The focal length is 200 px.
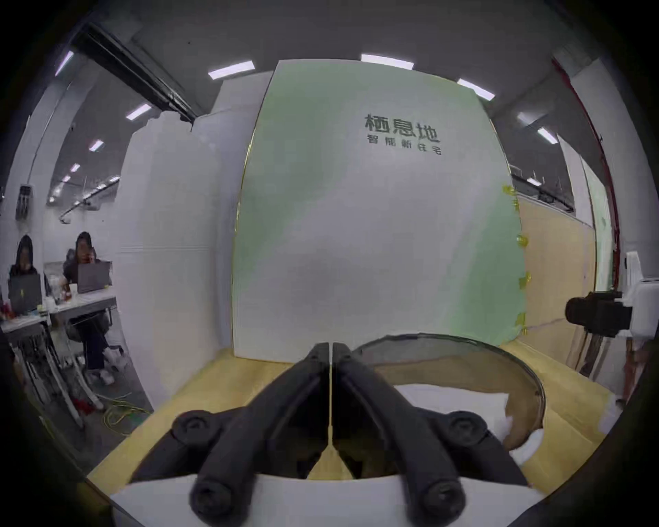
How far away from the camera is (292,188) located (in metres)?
0.48

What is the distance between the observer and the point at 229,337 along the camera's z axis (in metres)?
0.49

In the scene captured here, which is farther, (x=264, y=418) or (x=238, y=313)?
(x=238, y=313)

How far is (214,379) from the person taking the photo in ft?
1.16

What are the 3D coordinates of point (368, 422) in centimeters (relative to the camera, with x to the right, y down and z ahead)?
(1.3, 5.6, 5.3)

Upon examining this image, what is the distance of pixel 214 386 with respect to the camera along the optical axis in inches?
13.00

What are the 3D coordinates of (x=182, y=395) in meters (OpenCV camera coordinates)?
(-0.311, 0.276, 0.271)

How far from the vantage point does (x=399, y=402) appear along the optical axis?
0.178ft

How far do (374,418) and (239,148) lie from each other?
0.68m

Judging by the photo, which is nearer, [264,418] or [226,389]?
[264,418]

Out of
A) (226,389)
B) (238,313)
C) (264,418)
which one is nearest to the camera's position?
(264,418)

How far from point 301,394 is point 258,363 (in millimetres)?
486

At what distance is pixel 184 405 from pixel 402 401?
1.420 feet

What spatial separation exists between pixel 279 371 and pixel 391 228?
0.47m

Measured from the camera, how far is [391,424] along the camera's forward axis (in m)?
0.04

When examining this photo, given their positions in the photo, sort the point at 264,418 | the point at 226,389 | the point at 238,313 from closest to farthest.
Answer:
the point at 264,418 → the point at 226,389 → the point at 238,313

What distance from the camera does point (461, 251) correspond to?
510mm

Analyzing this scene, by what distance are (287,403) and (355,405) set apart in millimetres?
27

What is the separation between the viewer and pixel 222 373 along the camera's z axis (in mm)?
385

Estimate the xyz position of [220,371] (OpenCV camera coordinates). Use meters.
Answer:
(-0.274, 0.268, 0.390)

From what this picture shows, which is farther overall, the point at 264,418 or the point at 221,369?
the point at 221,369

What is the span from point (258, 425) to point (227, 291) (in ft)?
1.69

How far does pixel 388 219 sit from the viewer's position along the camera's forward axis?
496 millimetres
